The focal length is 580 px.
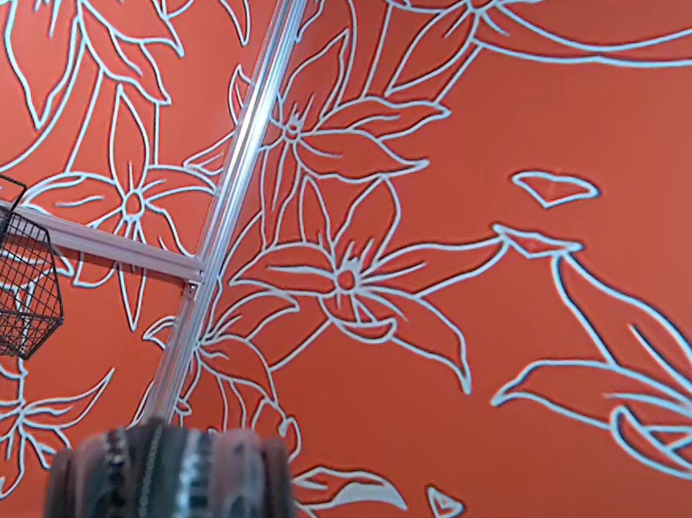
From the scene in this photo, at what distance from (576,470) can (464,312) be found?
187 millimetres

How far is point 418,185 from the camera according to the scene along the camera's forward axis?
32.82 inches

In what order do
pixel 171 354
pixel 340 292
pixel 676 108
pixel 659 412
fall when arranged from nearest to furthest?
pixel 659 412 → pixel 676 108 → pixel 340 292 → pixel 171 354

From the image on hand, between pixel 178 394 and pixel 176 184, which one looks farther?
pixel 178 394

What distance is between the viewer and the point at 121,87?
0.711 meters

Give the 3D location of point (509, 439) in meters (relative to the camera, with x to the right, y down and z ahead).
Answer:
(0.168, 0.188, 0.733)

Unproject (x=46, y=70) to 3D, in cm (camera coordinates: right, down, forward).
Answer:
(-34.2, -20.8, 60.6)

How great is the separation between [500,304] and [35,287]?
0.562m

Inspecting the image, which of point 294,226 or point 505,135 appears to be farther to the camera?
point 294,226

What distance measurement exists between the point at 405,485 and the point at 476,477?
0.271 feet

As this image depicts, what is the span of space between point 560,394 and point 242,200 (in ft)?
1.654

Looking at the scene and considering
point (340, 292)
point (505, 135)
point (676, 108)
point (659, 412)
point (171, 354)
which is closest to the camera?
point (659, 412)

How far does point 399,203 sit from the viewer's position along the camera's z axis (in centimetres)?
83.8

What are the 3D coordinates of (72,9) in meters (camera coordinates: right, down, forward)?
(-0.315, -0.277, 0.618)

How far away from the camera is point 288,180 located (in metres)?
0.922

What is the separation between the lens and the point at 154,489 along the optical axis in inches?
2.83

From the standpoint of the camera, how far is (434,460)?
2.490ft

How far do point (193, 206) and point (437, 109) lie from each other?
370 mm

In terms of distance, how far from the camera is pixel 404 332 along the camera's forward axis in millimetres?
803

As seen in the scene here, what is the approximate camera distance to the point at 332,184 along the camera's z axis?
2.908 feet

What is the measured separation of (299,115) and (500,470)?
1.756ft

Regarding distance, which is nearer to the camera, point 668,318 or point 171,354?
point 668,318

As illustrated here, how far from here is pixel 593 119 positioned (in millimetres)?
763
